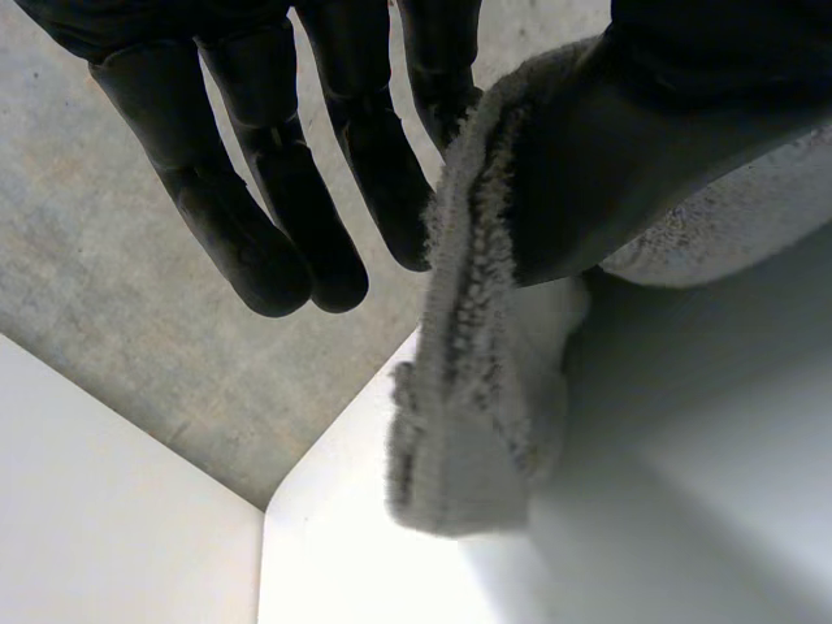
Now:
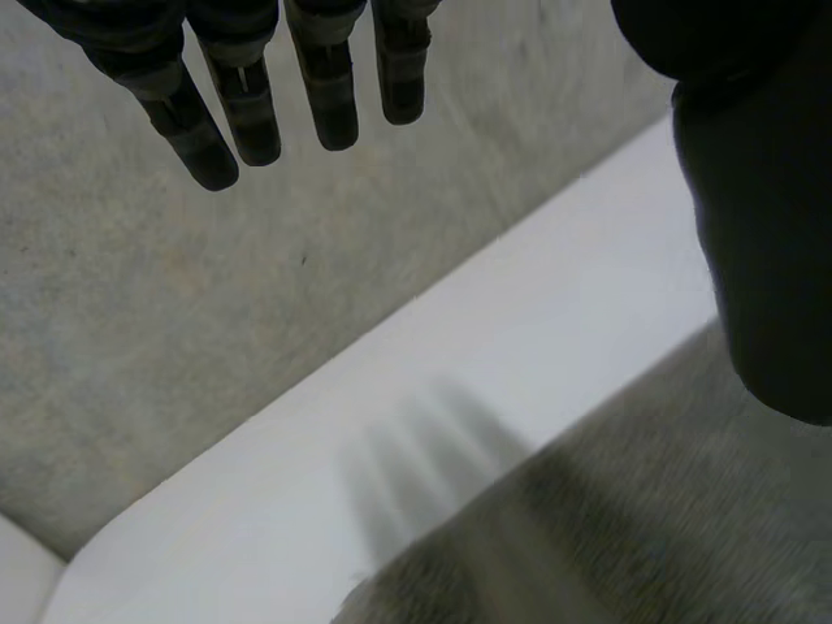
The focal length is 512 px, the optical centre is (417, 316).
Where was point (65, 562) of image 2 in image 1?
[263, 511]
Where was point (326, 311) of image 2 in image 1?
[414, 280]
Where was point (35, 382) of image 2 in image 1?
[214, 376]
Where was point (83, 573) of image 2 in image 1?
[281, 509]
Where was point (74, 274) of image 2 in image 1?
[227, 289]
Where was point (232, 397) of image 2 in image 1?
[356, 363]
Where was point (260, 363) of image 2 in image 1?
[372, 332]
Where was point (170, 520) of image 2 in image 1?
[336, 455]
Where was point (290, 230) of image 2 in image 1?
[374, 222]
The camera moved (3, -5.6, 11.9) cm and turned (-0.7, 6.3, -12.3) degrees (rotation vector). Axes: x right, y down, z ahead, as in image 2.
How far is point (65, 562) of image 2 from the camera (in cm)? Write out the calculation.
Same point in image 1: (263, 511)
Lens distortion: small
Corrected for the turn = (263, 511) rotated by (0.7, -6.3, 12.3) degrees = (161, 468)
Parallax in x = 161 - 65 = 96 px
Pixels from centre = 161 - 417 = -256 px
Depth = (focal length * move right - pixels from centre * move ahead) / parallax = (512 * 3 - (-256) * 11.9) / 96 = (1536 - (-3046.4)) / 96 = 4582.4 / 96 = 47.7 cm
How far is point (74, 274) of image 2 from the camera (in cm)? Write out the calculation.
Same point in image 1: (227, 289)
Lens distortion: small
Corrected for the turn = (227, 289) rotated by (0.7, -6.3, 12.3) degrees = (172, 233)
Parallax in x = 172 - 74 = 98 px
Pixels from centre = 172 - 417 = -245 px
Depth = (focal length * move right - pixels from centre * move ahead) / parallax = (512 * 3 - (-245) * 11.9) / 98 = (1536 - (-2915.5)) / 98 = 4451.5 / 98 = 45.4 cm
